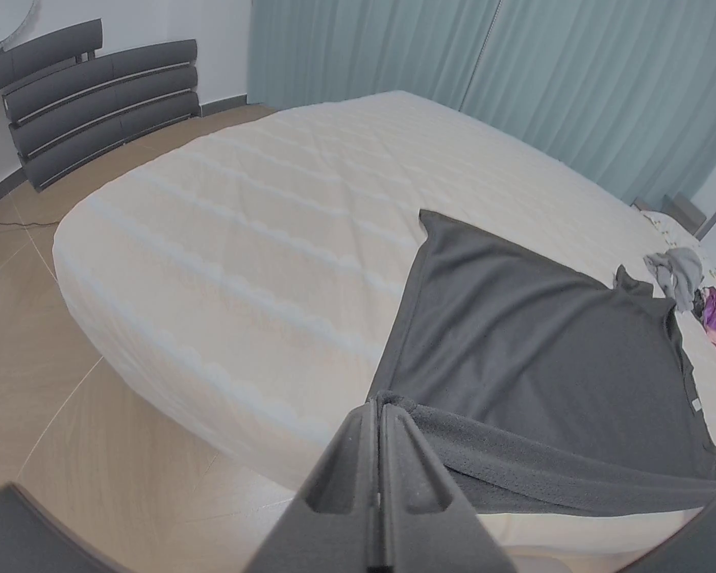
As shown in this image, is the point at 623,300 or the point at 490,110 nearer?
the point at 623,300

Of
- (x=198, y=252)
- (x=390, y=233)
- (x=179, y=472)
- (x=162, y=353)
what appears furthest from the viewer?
(x=179, y=472)

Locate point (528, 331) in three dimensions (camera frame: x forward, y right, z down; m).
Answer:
(0.253, 0.185, 0.051)

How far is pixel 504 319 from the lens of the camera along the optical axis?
25.8 cm

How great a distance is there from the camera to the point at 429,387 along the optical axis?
199 millimetres

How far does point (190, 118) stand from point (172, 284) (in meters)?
2.136

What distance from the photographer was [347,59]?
1.371m

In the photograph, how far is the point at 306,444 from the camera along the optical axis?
0.176 metres

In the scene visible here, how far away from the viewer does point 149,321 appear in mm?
199

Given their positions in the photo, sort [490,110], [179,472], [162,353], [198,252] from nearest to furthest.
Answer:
[162,353], [198,252], [179,472], [490,110]

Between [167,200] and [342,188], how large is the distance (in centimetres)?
23.6

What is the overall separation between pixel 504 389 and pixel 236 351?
22.8 cm

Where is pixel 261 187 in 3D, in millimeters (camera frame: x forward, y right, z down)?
(336, -133, -133)

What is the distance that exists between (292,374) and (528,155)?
3.744 feet

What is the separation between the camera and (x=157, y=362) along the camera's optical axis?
0.647 ft

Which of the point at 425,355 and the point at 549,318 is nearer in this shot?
the point at 425,355

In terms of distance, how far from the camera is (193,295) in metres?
0.218

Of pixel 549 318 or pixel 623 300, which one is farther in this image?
pixel 623 300

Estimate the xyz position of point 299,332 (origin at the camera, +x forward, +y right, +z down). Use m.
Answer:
(0.216, -0.048, 0.038)

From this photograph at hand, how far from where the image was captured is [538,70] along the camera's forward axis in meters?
0.967

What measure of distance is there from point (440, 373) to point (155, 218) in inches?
13.50

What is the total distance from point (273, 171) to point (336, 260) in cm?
20.2

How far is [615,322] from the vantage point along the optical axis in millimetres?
295
